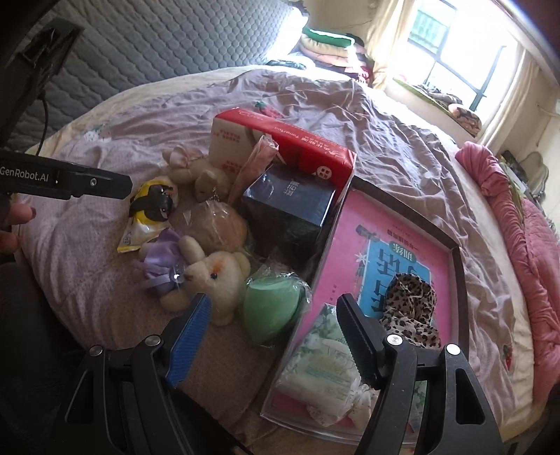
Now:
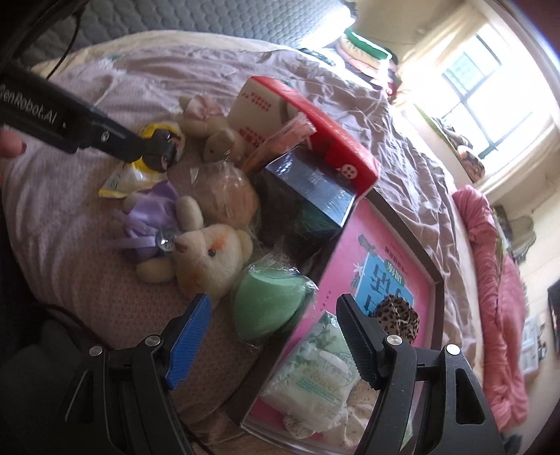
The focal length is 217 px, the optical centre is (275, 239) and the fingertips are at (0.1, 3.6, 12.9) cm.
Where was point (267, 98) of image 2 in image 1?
[234, 131]
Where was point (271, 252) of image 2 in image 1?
[265, 263]
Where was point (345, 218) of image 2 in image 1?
[325, 217]
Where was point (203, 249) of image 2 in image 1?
[206, 275]
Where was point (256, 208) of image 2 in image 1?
[246, 230]
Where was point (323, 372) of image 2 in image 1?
[328, 358]
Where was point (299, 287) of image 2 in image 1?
[291, 288]
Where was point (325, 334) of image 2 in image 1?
[326, 324]
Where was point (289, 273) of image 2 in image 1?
[284, 277]
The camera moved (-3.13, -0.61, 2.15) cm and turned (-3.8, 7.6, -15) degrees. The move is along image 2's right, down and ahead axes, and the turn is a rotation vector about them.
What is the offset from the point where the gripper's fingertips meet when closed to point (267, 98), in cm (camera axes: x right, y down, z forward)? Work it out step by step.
In image 1: (234, 131)
Lens distortion: noticeable, but triangulation still works here
Corrected for the turn = (234, 131) rotated by (3.8, -7.6, 15) degrees = (235, 98)
Disparity in x = 235 − 267 = -32 px
Pixels from centre = 235 − 275 = -40 px
Depth = (focal length × move right − pixels from centre × move ahead) / disparity = (217 × (-3.13) − (-40) × 2.15) / (-32) = (-679.21 − (-86)) / (-32) = -593.21 / (-32) = 18.5 cm
Right of the camera ≈ -0.8 cm
Down from the camera ≈ -14.2 cm
From the fingertips = (right, down, depth) − fingertips = (-0.8, -14.2, 18.5) − (0.1, 3.6, 12.9) = (-0.9, -17.8, 5.6) cm
Is that point where the fingertips would close? no
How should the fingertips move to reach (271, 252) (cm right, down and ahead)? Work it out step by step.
In image 1: (265, 263)
Lens distortion: small
Corrected for the turn = (265, 263) rotated by (3.8, -7.6, 15) degrees = (232, 242)
Disparity in x = 232 − 271 = -39 px
Pixels from centre = 232 − 275 = -43 px
Depth = (focal length × move right − pixels from centre × move ahead) / disparity = (217 × (-3.13) − (-43) × 2.15) / (-39) = (-679.21 − (-92.45)) / (-39) = -586.76 / (-39) = 15.0 cm
Right of the camera = (x − centre x) × depth / focal length = (271 − 275) × 15.0 / 217 = -0.3 cm
Down from the camera = (y − centre y) × depth / focal length = (252 − 239) × 15.0 / 217 = 0.9 cm
From the fingertips = (right, down, depth) − fingertips = (-0.3, 0.9, 15.0) − (0.1, 3.6, 12.9) = (-0.4, -2.7, 2.1) cm
Is that point where the fingertips would close? no
